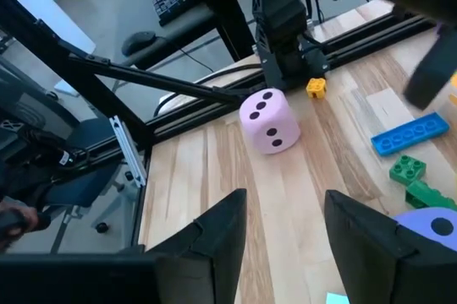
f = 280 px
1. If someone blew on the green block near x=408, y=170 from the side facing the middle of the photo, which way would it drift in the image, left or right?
right
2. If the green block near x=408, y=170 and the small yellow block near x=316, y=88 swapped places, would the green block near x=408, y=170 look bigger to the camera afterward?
no
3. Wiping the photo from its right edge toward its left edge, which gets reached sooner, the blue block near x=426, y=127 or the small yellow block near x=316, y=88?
the blue block
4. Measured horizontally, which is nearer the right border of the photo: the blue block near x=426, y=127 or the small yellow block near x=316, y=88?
the blue block
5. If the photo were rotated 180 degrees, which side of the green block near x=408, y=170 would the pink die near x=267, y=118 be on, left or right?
right
